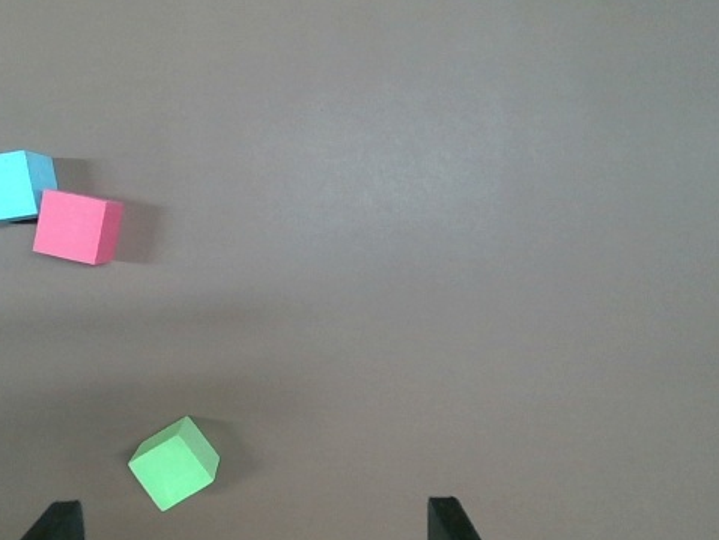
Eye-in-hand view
Query: If someone viewed this photo upside down, would the green cube seen at column 175, row 464 look lower than the pink block seen at column 77, row 227 to them?
Result: No.
Query: If we cropped this photo down to only its left half, would the pink block seen at column 77, row 227 still be in it?
Result: Yes.
Query: Which of the image's two halves, right or left, should you print if you want the green cube seen at column 175, row 464 out of the print?
Result: Right.
Query: In pixel coordinates where y counts downward from the top row, which of the green cube seen at column 175, row 464 or the pink block seen at column 77, row 227 has the larger y value?
Result: The green cube.
